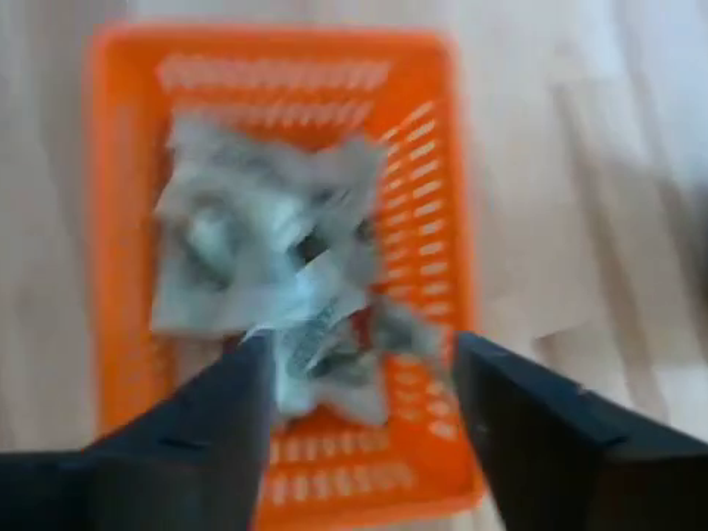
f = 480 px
what depth is the orange bin at pixel (118, 220) at
Give it in cm. No need to be exact.
About 14 cm.
For the surface at (530, 415) and the surface at (6, 421), whose distance to the camera is larger?
The surface at (6, 421) is farther.
So how far away from us is the surface at (606, 33) in this picture? Give it in cm. No need to be exact.
Approximately 25 cm.
How far from the camera would you say the surface at (453, 508) is? Give it in cm. No need to be exact.
Roughly 15 cm from the viewpoint.
How much distance lies between the orange bin at pixel (118, 220) and the surface at (6, 421), point to point? Give it in cm. No need to be exact.
Close to 10 cm.
please estimate depth for the surface at (115, 236)
Give it in cm. No need to be exact.
Somewhere near 14 cm.
Depth estimate for the surface at (8, 421), please. Give it in cm. No need to be exact.
I'd say 17 cm.
What's the range from the camera to the surface at (668, 148)? Give it in cm. No need to be exact.
The camera is 25 cm from the surface at (668, 148).
